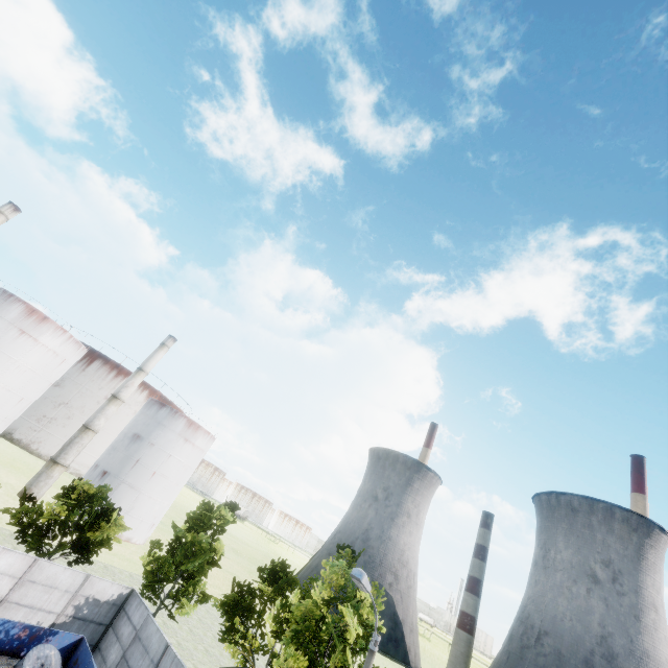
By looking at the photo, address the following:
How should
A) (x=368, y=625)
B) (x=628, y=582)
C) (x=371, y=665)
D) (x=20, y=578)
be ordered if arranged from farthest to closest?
(x=628, y=582) > (x=20, y=578) > (x=368, y=625) > (x=371, y=665)

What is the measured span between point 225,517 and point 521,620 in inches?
2999

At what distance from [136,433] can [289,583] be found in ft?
130

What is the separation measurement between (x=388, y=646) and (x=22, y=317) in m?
92.2

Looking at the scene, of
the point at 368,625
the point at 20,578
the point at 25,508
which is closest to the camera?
the point at 368,625

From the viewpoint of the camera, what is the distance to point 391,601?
3142 inches

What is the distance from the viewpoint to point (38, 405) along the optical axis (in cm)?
7038

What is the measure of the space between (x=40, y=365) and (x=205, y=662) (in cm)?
3648

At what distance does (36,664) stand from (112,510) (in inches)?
367

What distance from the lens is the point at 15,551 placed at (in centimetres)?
1647

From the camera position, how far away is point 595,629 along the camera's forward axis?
58.1 metres

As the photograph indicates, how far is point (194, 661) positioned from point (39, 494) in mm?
28760

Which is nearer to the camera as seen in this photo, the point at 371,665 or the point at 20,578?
the point at 371,665

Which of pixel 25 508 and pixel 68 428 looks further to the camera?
pixel 68 428

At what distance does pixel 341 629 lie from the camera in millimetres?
15289

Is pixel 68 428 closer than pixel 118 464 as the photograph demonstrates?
No

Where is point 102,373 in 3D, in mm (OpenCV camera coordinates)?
(-53125, 8994, 76750)

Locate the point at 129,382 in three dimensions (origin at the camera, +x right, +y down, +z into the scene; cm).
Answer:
(-2885, 686, 4722)

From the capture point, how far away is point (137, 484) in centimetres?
4703

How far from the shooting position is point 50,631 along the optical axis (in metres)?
15.2

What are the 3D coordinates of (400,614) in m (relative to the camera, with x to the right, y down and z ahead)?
(15.75, 66.60, 79.38)

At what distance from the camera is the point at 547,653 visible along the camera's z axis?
58.5 meters

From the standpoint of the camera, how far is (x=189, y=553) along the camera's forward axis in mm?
21625
